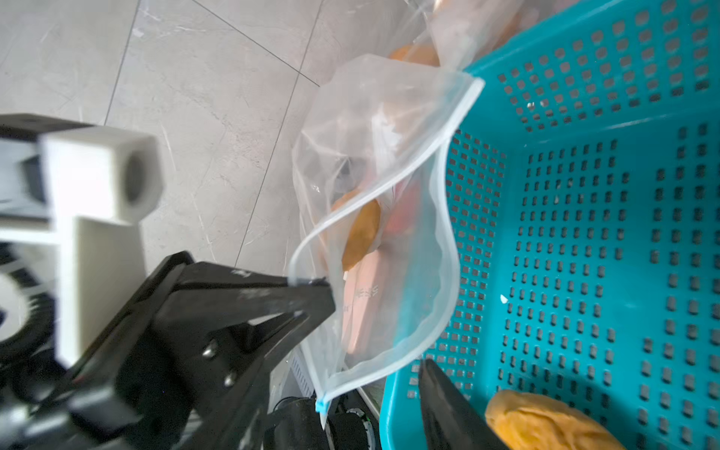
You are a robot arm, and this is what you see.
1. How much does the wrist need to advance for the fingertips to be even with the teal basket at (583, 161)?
About 17.5 cm
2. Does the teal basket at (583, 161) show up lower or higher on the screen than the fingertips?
Higher
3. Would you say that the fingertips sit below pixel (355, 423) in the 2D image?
No
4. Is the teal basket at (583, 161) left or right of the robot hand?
Right
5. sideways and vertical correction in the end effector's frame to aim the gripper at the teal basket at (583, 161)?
22.0 cm to the right, 3.3 cm up
